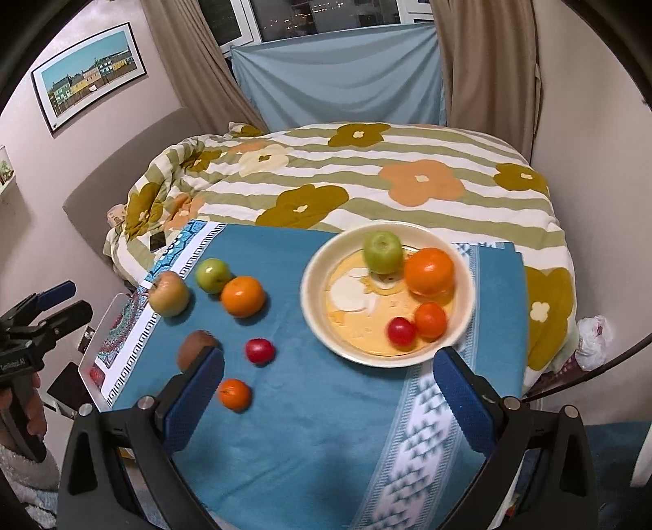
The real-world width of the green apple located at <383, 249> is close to 5 centimeters.
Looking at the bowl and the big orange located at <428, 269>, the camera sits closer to the big orange.
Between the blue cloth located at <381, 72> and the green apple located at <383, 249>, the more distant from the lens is the blue cloth.
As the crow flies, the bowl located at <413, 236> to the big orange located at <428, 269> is 8 centimeters.
